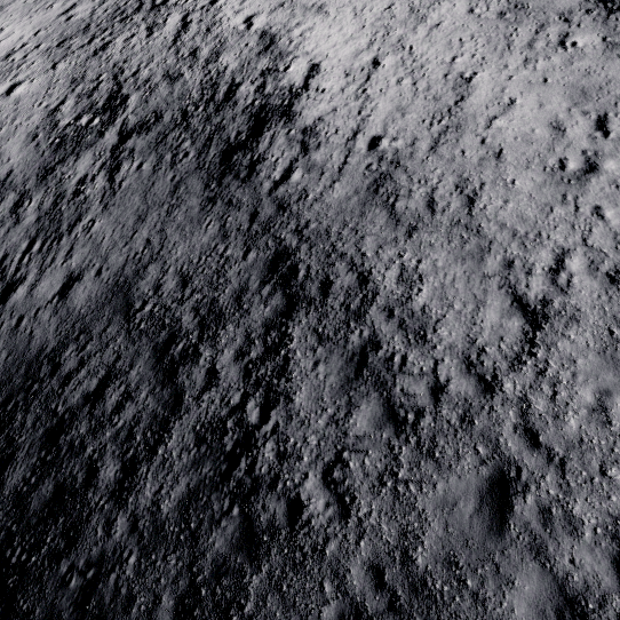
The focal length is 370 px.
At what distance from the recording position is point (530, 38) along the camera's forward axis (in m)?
15.5

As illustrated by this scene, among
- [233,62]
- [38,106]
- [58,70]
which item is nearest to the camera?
[233,62]

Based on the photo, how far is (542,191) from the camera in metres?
11.0

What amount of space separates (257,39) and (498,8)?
37.7ft

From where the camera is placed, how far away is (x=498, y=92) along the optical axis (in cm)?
1391

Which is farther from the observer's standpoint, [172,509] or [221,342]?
[221,342]

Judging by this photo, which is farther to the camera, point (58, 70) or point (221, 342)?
point (58, 70)

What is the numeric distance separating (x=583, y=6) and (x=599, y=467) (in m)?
18.9

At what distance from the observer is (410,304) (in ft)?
32.0

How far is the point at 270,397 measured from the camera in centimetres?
933

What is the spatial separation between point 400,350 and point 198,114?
47.6 feet

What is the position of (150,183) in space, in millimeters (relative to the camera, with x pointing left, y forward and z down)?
(6635, 15010, -5208)

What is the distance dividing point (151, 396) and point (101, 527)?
3390 millimetres

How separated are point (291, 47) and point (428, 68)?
728cm

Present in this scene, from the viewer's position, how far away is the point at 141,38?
898 inches

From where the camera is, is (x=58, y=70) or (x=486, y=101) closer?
(x=486, y=101)

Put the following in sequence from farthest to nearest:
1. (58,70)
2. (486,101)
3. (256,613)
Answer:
(58,70) > (486,101) > (256,613)

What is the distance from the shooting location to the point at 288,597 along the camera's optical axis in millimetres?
7096

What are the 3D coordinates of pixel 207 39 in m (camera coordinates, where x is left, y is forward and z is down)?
(5.84, 20.92, -15.24)

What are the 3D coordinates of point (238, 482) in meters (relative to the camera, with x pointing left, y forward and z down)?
(1.70, 8.44, 4.07)

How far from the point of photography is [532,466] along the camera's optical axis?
7354 millimetres

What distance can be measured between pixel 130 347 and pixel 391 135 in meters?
11.6

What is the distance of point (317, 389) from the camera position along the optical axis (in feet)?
30.0
